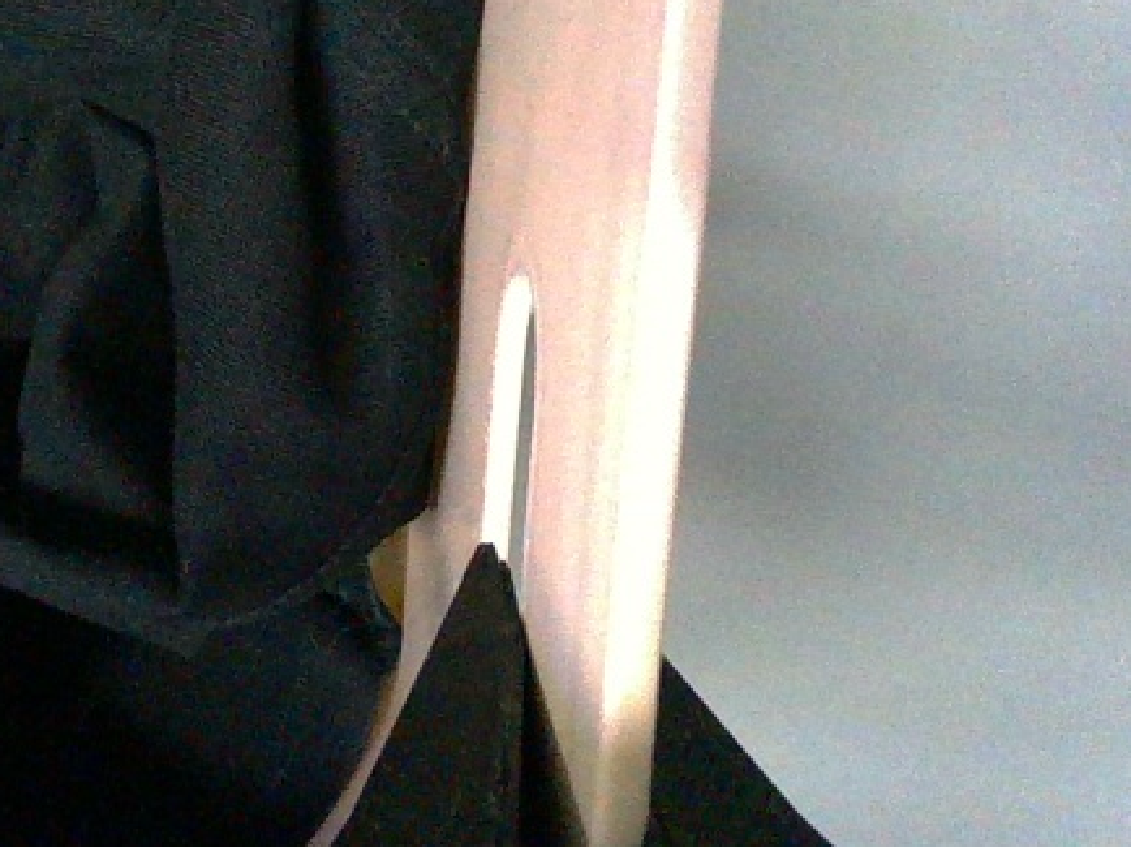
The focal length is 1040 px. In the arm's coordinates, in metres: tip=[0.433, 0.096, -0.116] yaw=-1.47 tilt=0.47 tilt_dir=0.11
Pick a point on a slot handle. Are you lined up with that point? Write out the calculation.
Slot handle: at (512, 381)
Spot straight below the gripper: (469, 486)
Error right in the image: about 0.003 m
Error up in the image: about 0.017 m
Image right, in the arm's axes = (cos(yaw), sin(yaw)) = (cos(-1.47), sin(-1.47)) = (0.101, -0.995)
Image up, in the arm's axes = (-sin(yaw), cos(yaw)) = (0.995, 0.101)
Move = error right * image right + error up * image up = 0.003 * (0.101, -0.995) + 0.017 * (0.995, 0.101) = (0.017, -0.001) m
New position = tip + move = (0.433, 0.096) + (0.017, -0.001) = (0.450, 0.095) m
Distance to move = sqrt(0.017^2 + (-0.001)^2) = 0.017 m
Lined up (within 0.02 m)? 0.017 < 0.02, so yes
